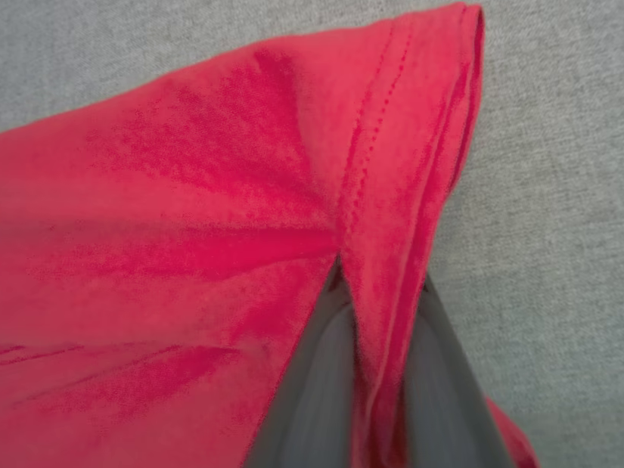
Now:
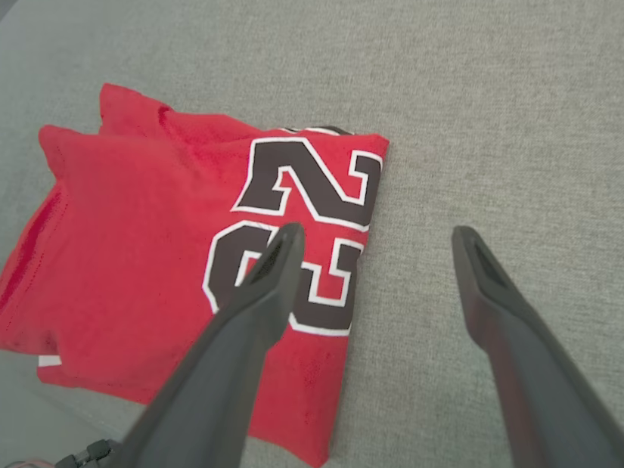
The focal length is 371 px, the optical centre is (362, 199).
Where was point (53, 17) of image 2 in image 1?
out of view
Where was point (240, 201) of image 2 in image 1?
moved
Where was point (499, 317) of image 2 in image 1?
on the gripper
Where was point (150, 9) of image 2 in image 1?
out of view
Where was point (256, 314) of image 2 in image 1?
on the gripper
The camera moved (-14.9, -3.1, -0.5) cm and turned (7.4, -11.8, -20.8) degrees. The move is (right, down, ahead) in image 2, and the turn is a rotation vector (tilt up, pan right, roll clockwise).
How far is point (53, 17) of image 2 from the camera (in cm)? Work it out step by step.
In image 1: out of view, so can't triangulate
Depth by eye ≈ 41.8 cm
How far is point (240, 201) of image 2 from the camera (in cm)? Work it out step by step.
In image 1: it moved, so can't triangulate
Depth by eye ≈ 18.9 cm
